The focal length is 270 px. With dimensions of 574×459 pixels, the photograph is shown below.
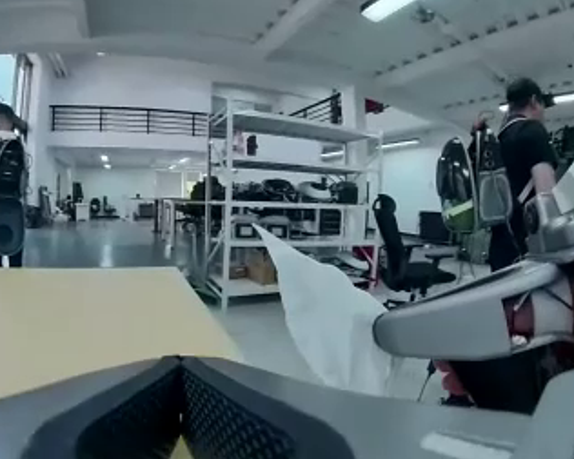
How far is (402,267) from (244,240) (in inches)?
52.53

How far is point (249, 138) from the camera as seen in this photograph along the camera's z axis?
96.58 inches

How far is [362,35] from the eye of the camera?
2.738 meters

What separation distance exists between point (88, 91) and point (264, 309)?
452.7cm

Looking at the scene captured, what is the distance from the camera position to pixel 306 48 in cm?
296.6

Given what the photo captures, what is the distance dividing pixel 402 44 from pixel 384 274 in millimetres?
2532

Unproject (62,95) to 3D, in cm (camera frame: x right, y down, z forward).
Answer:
(-361.1, -241.9, 332.2)

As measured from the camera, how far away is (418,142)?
5900mm

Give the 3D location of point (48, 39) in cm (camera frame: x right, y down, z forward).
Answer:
(-196.7, -181.4, 153.1)

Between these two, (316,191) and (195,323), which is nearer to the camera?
(195,323)

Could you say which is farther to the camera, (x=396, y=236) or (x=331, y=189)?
(x=331, y=189)

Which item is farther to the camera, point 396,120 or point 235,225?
point 396,120

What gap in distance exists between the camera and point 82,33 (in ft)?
5.501

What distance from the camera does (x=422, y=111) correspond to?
4553 millimetres

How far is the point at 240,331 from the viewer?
6.707 feet

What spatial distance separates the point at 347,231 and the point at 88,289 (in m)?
3.238

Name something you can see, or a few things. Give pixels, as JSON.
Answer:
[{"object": "tissue", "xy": [336, 322]}]

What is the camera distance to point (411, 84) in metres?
3.825
